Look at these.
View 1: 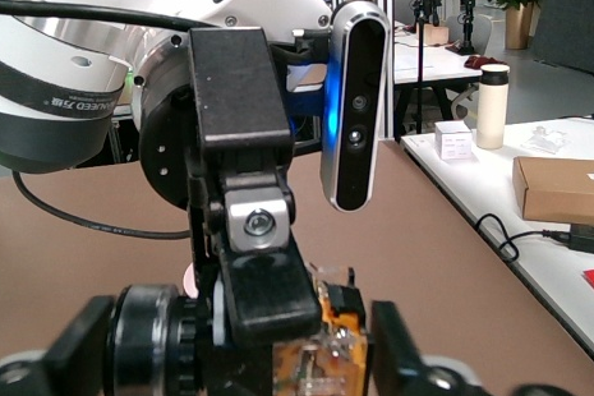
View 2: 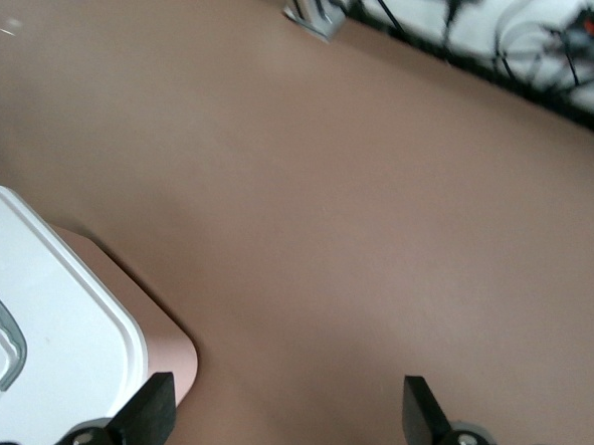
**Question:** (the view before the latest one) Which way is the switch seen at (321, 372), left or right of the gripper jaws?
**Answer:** right

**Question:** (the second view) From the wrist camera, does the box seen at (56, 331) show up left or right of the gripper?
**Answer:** left

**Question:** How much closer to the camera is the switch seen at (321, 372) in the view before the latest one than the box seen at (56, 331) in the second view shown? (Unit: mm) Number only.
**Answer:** 190

